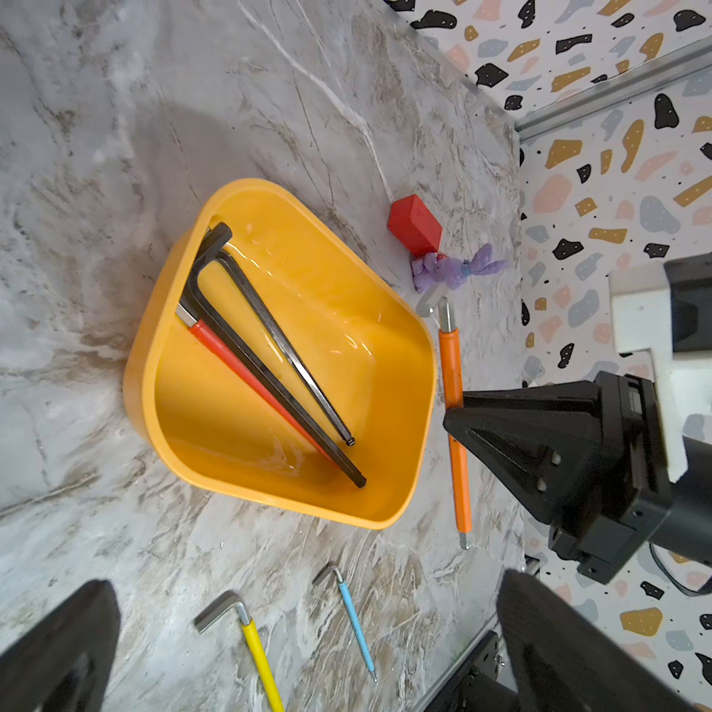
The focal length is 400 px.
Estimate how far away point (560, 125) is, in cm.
64.3
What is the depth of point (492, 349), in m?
0.58
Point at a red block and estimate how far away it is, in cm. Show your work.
Position in the image: (412, 223)
Edges: (395, 201), (433, 252)
Span in the image = sqrt((433 - 395)^2 + (252 - 201)^2) = 64 px
Physical span ≈ 6.3 cm
Depth = focal length * physical span / span in the image = 400 * 6.3 / 64 = 39.4 cm
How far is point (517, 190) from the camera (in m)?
0.64
